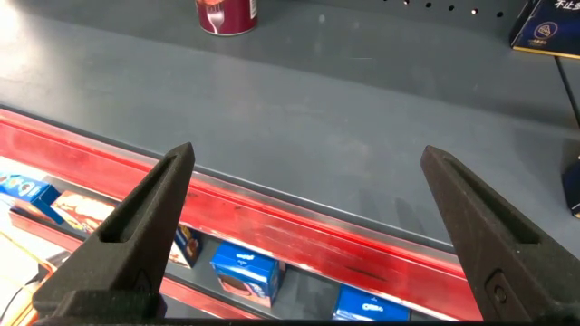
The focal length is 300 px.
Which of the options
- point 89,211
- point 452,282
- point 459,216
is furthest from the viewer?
point 89,211

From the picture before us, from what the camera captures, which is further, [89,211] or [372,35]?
[89,211]

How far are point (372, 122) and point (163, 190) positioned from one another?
16.8cm

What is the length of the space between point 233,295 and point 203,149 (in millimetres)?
367

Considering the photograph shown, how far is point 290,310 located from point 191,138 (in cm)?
38.8

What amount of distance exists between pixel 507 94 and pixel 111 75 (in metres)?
0.334

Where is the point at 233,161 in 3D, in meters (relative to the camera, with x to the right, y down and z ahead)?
(-0.037, -0.001, 0.197)

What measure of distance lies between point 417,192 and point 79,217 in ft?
1.901

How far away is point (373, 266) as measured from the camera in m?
0.172

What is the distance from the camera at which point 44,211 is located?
0.562 metres

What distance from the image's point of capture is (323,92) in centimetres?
24.4

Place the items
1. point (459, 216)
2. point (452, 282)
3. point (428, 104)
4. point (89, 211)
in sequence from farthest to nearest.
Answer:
point (89, 211)
point (428, 104)
point (452, 282)
point (459, 216)

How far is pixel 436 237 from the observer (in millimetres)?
163

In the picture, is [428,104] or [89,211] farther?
[89,211]

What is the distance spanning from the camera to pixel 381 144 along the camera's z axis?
207mm

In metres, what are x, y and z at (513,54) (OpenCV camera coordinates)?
(0.216, -0.104, 0.285)

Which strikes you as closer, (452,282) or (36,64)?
(452,282)

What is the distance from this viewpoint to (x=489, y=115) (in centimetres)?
22.6

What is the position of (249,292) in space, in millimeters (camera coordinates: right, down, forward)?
(-61, 203, 462)

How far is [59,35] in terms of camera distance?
29.7cm

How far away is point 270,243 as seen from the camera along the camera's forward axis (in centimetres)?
19.1

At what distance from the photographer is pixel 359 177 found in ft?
0.620

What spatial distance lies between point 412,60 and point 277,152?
0.168 m
